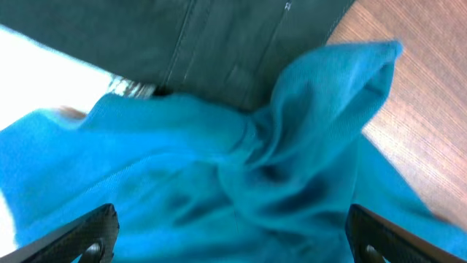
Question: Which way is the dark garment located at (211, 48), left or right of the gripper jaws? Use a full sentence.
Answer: Measured against the claw, the dark garment located at (211, 48) lies left.

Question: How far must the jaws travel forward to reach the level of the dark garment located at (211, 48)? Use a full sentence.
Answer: The approach depth from the fingertips to the dark garment located at (211, 48) is about 59 millimetres.

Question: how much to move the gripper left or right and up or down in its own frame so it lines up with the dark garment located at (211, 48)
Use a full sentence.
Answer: The sideways and vertical offset from the gripper's axis to the dark garment located at (211, 48) is 11 millimetres to the left and 57 millimetres up.

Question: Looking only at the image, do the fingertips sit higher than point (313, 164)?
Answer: No.

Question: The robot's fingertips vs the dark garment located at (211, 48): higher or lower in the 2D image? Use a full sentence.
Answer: In the 2D image, the robot's fingertips appear lower than the dark garment located at (211, 48).

